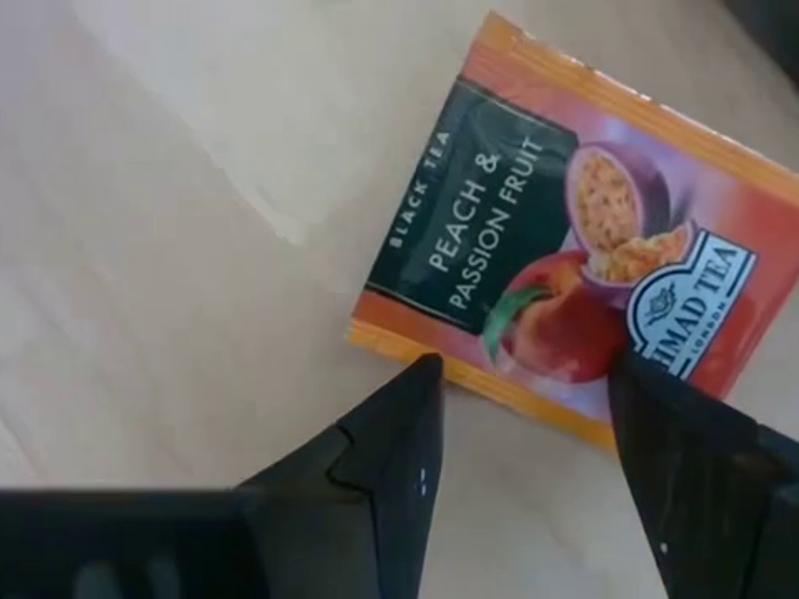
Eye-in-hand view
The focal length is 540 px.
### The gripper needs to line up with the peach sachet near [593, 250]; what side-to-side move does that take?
right by 10mm

